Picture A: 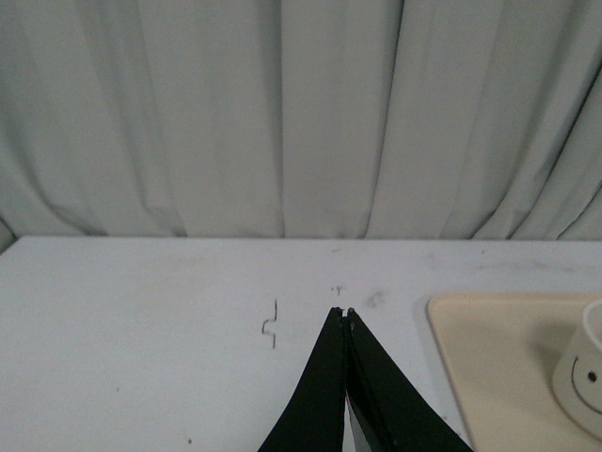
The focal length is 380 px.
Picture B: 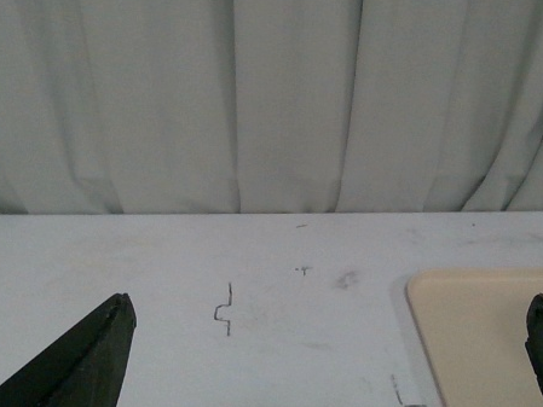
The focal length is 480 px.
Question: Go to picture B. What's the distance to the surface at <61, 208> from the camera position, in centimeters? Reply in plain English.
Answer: 59.0cm or so.

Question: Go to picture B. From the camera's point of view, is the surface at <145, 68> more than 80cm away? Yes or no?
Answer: No

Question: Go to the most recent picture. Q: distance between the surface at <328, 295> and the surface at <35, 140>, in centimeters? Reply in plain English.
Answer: Approximately 35.2cm.

